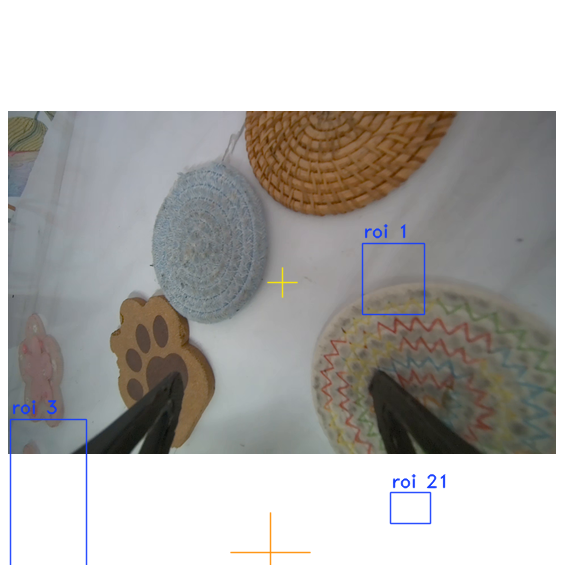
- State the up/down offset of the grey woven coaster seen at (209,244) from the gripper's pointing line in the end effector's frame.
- Up 4.3 cm.
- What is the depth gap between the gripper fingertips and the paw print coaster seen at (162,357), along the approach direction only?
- 5.5 cm.
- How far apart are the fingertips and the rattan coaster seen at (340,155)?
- 11.3 cm.
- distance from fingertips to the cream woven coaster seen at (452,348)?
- 8.2 cm.
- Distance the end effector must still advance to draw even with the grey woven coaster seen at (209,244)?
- 6.9 cm.
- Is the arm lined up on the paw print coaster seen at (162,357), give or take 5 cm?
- No.
